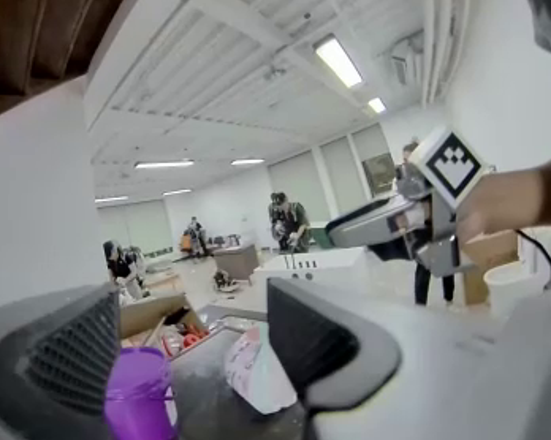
what is distance of pixel <279, 110> to the camera
3446 millimetres
What distance separates pixel <53, 117> from the camera?
957 millimetres
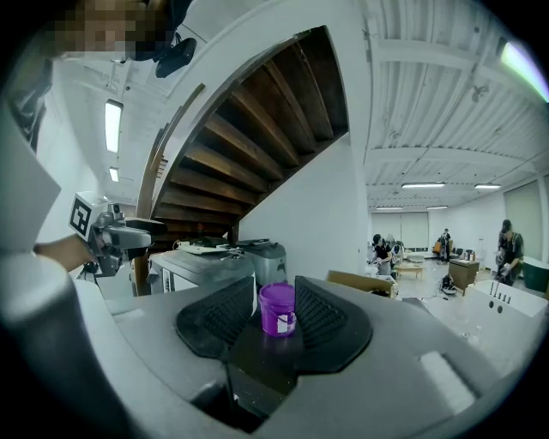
what is distance of pixel <262, 316> to the camera
431 millimetres
What distance separates pixel <262, 187> from the camera?
1649 millimetres
